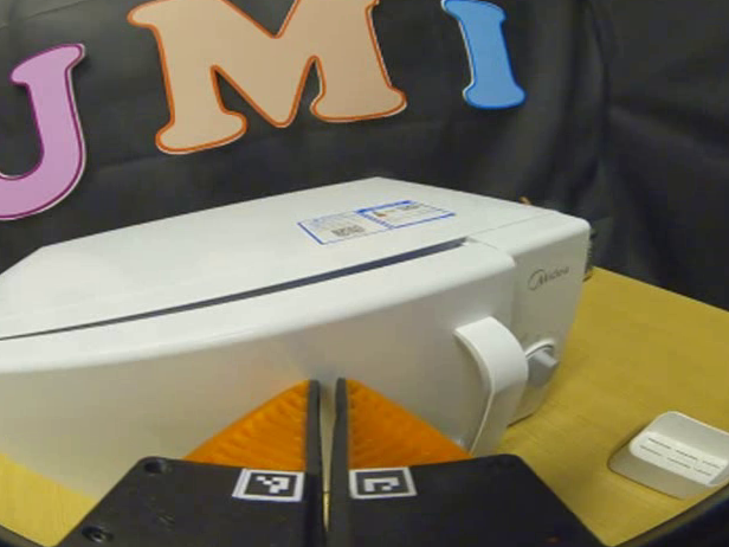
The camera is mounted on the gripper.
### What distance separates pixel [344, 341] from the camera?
I'd say 0.144 m.

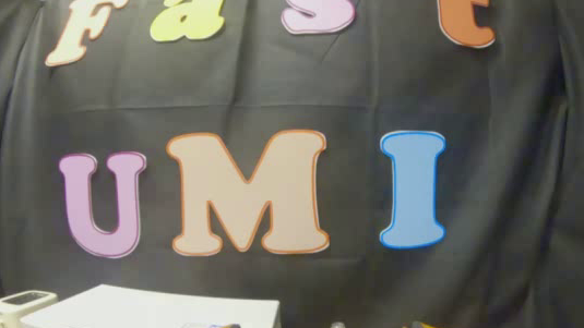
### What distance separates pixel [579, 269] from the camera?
I'd say 0.604 m.

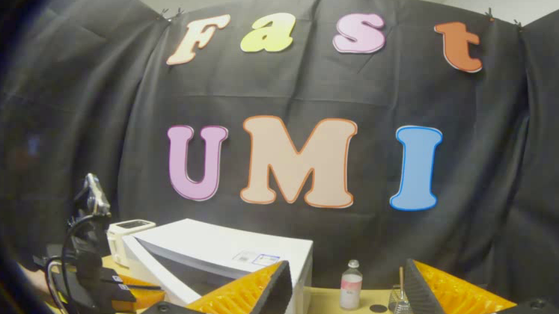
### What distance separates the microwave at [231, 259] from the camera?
I'd say 0.481 m.

